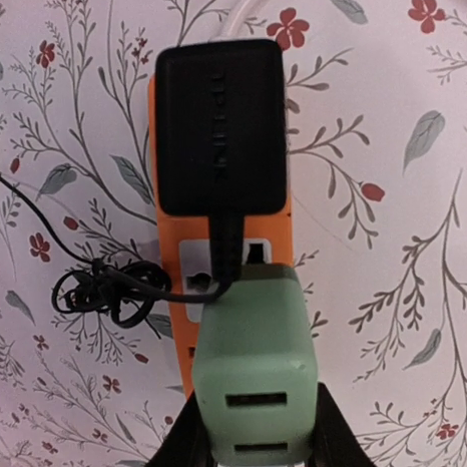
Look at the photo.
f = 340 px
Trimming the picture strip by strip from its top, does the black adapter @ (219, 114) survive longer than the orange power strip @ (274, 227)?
No
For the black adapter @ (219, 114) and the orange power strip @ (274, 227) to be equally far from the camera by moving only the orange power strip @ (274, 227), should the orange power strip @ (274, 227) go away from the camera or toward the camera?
Toward the camera
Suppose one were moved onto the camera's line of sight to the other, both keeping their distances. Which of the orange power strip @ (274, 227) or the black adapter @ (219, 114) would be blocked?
The orange power strip
